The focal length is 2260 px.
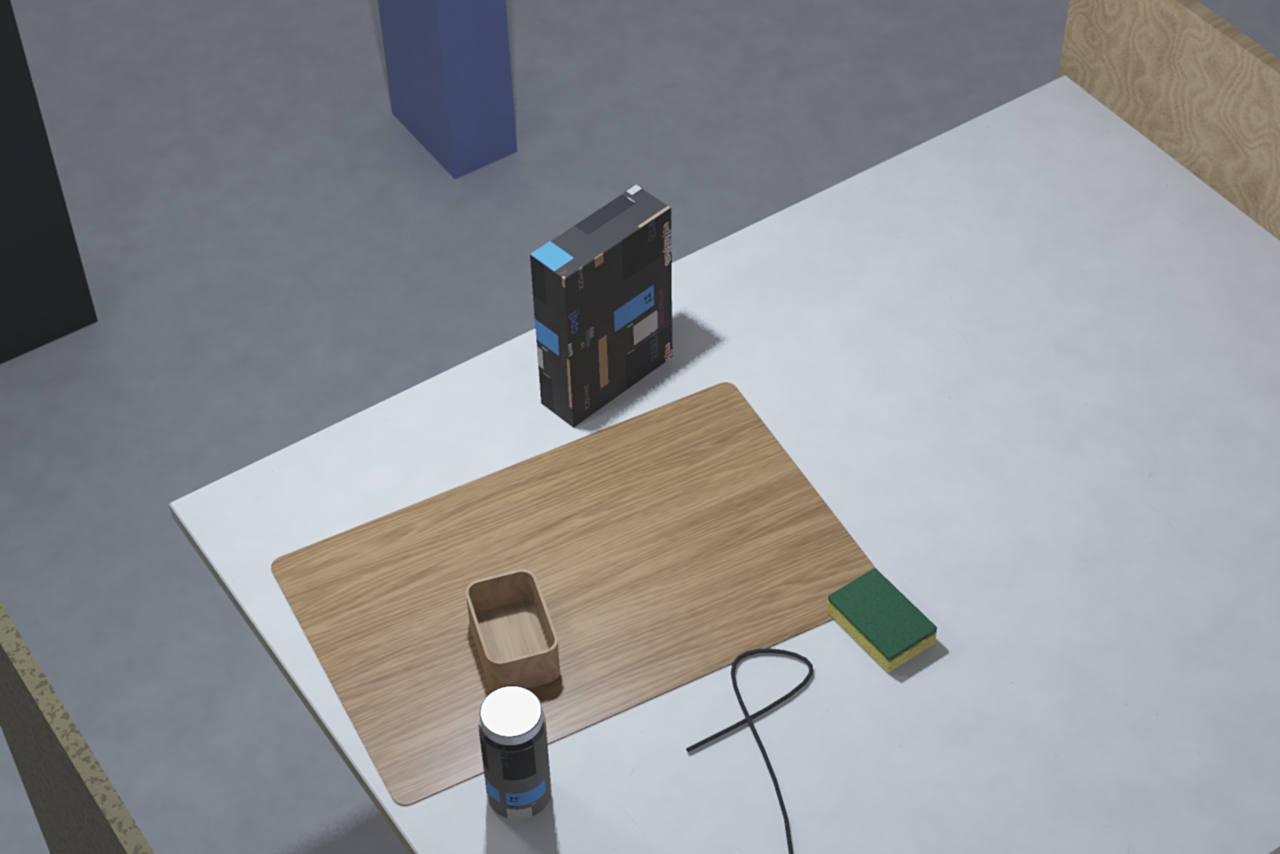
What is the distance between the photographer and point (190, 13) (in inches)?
182.15

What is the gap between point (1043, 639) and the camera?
236.9 centimetres

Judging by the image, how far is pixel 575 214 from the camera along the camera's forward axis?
4.188 metres

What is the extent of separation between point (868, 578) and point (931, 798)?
0.263 m

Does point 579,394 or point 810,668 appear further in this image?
point 579,394

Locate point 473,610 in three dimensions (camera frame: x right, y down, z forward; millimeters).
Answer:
(-173, 190, 2340)

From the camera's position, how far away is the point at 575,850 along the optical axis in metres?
2.205

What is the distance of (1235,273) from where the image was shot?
8.989ft

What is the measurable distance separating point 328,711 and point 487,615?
19.8 cm

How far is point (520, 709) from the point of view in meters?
2.146

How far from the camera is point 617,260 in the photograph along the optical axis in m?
2.467

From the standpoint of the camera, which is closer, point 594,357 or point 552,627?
point 552,627

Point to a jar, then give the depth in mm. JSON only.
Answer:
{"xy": [515, 753], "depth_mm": 2141}

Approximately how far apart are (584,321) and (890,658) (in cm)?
50.3

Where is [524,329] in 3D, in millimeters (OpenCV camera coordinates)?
(-204, -172, 3985)

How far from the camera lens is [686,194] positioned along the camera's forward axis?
4.221 meters

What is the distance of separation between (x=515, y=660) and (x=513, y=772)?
0.532 ft

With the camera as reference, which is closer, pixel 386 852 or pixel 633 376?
pixel 633 376
